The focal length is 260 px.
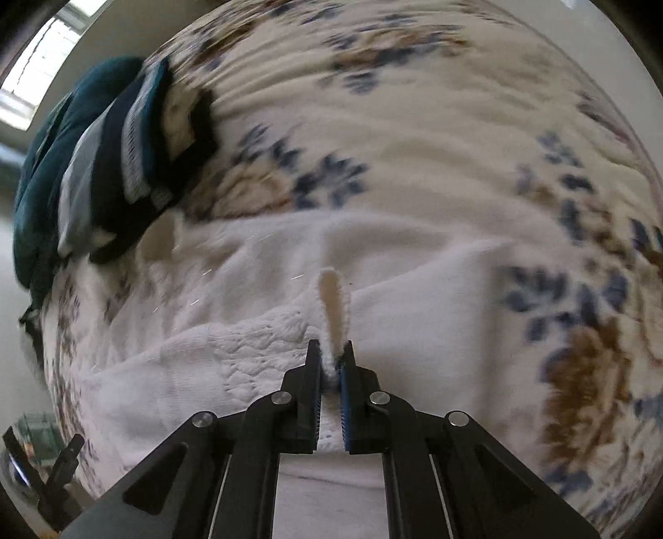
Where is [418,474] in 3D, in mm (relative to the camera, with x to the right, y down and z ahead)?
(22, 46, 47)

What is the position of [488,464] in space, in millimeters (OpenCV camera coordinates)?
(45, 50, 48)

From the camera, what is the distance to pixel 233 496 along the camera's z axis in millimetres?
40

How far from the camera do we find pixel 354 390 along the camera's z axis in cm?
8.9

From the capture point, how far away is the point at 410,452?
0.055m

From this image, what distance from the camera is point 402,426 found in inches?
2.61

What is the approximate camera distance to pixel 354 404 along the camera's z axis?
8.2 cm

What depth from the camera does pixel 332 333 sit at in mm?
117

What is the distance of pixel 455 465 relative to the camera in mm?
50

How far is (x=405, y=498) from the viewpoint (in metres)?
0.041

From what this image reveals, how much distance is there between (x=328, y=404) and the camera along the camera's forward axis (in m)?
0.111
